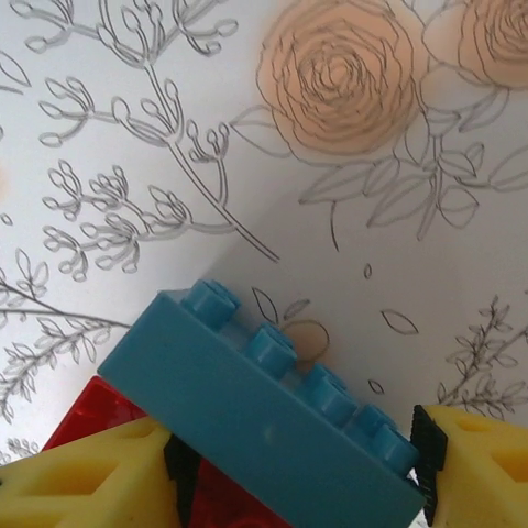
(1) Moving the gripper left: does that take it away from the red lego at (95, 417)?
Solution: No.
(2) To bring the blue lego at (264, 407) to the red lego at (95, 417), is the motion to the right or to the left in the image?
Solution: Left.
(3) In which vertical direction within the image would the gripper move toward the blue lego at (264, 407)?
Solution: Up.
